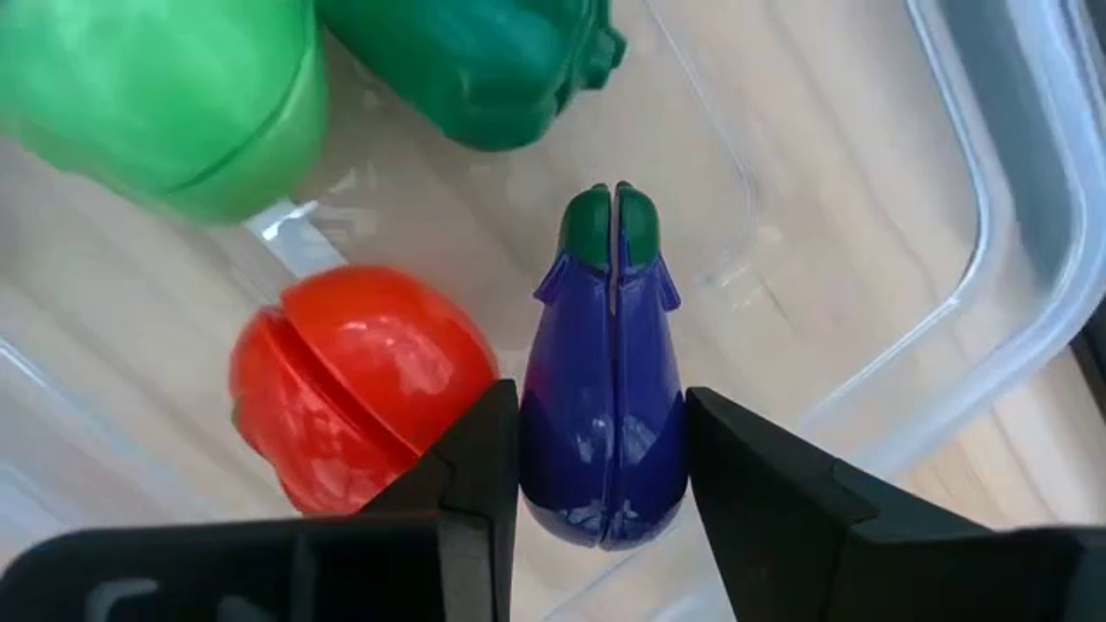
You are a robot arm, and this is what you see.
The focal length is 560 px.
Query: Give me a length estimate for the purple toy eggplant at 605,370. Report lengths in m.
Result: roughly 0.067 m
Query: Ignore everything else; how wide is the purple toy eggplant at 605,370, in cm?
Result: roughly 2.7 cm
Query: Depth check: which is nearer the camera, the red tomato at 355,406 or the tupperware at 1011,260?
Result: the red tomato
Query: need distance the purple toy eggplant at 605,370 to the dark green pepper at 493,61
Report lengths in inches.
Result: roughly 2.3 in
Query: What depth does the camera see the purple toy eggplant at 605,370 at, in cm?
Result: roughly 9.6 cm
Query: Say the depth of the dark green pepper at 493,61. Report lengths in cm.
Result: roughly 10.1 cm
